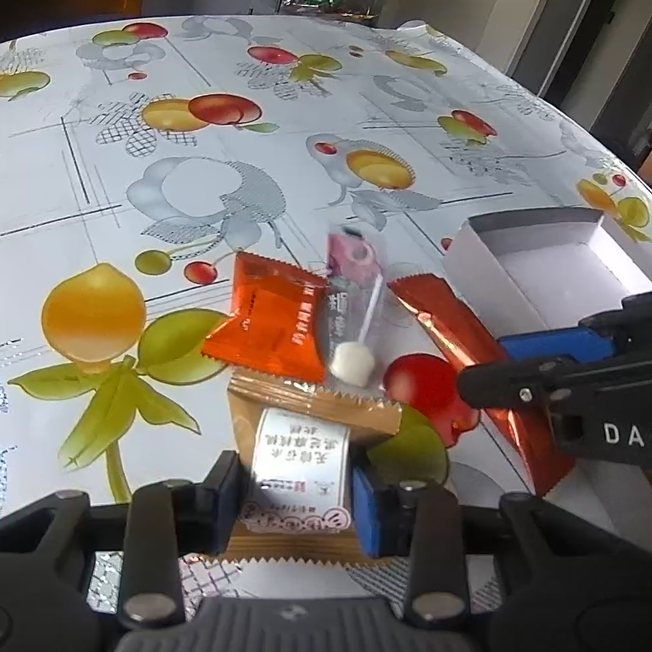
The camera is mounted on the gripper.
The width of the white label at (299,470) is 2.9cm.
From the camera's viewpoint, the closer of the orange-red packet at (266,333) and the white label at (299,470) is the white label.
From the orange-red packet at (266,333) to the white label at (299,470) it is 9.1cm.
